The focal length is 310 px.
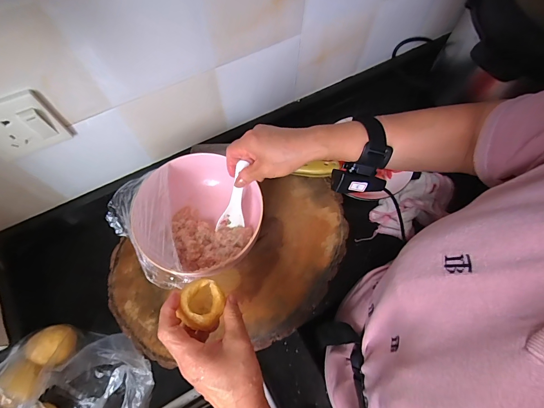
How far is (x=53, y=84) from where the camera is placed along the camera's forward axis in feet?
1.159

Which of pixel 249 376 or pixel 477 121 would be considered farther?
pixel 477 121

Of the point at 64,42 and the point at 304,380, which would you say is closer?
the point at 64,42

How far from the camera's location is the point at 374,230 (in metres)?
0.565

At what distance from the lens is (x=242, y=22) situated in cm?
41.3

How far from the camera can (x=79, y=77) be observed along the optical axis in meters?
0.362

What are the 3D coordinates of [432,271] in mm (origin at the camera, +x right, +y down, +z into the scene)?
(123, 52, 232)

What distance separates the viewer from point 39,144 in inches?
15.67

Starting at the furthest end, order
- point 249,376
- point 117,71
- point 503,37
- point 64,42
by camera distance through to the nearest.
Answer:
point 503,37, point 117,71, point 64,42, point 249,376

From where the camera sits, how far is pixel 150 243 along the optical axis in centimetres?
40.9

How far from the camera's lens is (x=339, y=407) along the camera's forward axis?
1.321 ft

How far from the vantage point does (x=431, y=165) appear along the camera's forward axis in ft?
1.268

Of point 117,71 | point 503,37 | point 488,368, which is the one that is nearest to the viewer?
point 488,368

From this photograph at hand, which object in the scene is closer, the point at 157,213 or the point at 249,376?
the point at 249,376

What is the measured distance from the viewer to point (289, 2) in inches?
16.26

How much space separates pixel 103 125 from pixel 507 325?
498 millimetres

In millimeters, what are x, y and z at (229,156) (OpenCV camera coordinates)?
(-57, -64, 410)

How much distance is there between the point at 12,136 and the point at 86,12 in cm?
17.8

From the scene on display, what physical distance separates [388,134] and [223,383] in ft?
1.063

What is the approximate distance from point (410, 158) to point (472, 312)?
0.218 m

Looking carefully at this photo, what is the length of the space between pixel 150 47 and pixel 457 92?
60.9cm

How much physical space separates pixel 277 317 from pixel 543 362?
12.72 inches

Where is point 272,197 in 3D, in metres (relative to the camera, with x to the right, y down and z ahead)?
(0.000, -0.010, 0.520)
